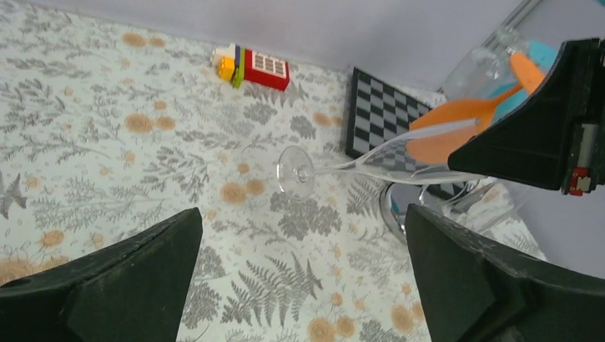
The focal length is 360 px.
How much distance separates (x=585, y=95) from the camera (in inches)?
8.74

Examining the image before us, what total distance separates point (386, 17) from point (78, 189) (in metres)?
0.718

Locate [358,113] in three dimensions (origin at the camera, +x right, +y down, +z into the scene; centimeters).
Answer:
(12.4, -12.8, 78.7)

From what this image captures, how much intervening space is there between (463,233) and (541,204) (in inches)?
36.39

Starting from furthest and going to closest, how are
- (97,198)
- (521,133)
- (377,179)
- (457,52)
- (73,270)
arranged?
1. (457,52)
2. (377,179)
3. (97,198)
4. (521,133)
5. (73,270)

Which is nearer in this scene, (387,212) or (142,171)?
(142,171)

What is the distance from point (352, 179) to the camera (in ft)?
2.261

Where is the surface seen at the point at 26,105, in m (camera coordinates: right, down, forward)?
(-0.380, -0.090, 0.495)

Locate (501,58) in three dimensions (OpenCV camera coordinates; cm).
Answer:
(28.0, -15.8, 49.5)

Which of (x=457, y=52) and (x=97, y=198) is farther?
(x=457, y=52)

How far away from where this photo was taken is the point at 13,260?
387 millimetres

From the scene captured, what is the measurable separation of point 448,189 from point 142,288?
0.755m

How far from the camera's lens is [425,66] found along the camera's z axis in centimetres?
100.2

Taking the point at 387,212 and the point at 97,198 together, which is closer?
the point at 97,198

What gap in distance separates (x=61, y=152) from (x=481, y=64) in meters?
0.594

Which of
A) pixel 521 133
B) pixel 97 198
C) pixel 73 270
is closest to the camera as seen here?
pixel 73 270

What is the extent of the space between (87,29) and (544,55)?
757 mm

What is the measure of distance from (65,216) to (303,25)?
595mm

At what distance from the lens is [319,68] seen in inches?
34.29

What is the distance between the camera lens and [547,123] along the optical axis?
0.245 m

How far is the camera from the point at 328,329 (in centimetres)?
49.2

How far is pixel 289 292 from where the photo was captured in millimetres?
499

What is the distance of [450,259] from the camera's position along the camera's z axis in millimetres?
101
